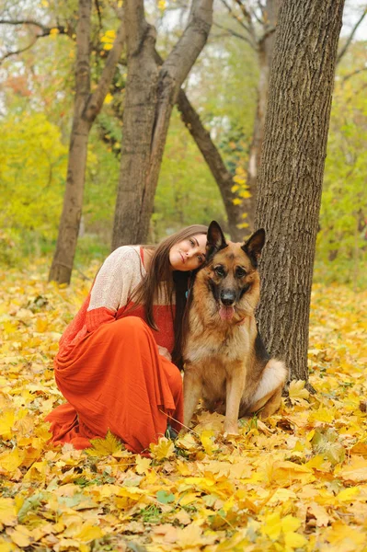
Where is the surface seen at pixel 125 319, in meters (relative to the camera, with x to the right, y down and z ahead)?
(-0.36, 0.27, 3.62)

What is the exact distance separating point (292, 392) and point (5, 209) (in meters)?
11.4

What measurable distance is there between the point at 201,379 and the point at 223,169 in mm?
9826

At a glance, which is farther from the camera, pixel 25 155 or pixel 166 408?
pixel 25 155

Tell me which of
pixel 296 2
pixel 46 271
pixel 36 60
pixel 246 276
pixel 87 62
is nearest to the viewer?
pixel 246 276

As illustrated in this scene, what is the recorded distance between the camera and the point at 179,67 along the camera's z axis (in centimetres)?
904

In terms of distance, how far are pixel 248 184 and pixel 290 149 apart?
9178 mm

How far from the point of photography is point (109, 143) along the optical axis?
18.2 m

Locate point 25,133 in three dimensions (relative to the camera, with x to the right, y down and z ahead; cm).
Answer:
(-399, -359, 1453)

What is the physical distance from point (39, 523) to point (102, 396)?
115cm

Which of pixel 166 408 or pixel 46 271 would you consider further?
pixel 46 271

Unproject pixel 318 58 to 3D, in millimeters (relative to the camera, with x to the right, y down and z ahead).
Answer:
(1088, -1750, 4633)

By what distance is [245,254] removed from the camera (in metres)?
3.97

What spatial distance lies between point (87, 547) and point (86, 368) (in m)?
1.44

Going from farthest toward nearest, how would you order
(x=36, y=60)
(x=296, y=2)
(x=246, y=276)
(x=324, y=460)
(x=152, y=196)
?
1. (x=36, y=60)
2. (x=152, y=196)
3. (x=296, y=2)
4. (x=246, y=276)
5. (x=324, y=460)

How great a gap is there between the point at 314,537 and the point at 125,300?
6.55 feet

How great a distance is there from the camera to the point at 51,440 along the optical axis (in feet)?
12.3

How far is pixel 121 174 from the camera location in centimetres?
862

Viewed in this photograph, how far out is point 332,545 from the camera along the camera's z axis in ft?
7.61

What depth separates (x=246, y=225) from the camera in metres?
13.3

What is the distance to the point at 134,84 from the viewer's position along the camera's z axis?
8.59 metres

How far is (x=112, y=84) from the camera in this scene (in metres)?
16.2

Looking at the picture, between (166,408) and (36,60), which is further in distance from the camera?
(36,60)
